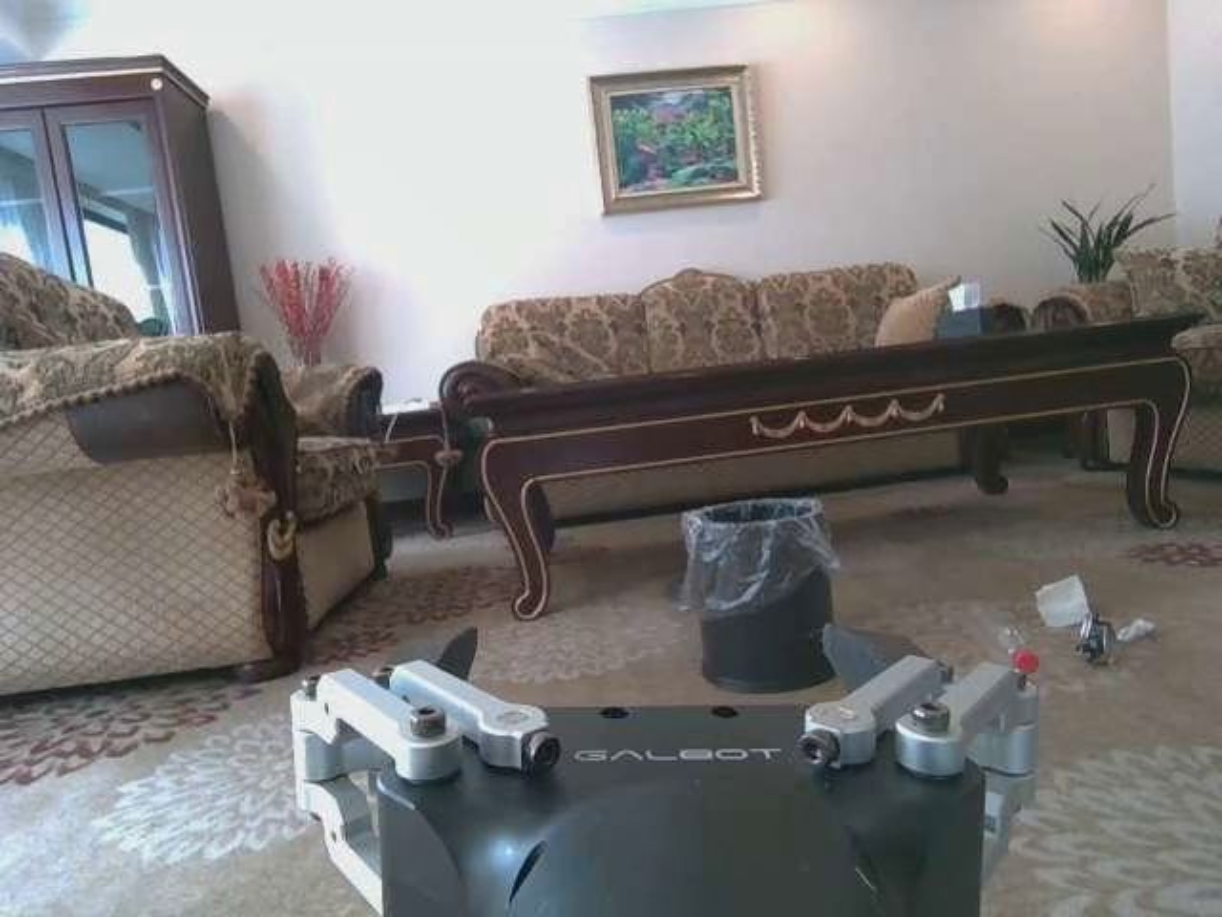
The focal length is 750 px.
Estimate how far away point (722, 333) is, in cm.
343.2
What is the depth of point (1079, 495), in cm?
226.9
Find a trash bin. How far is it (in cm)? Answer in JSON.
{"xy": [760, 558], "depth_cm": 111.0}
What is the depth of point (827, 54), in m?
3.680
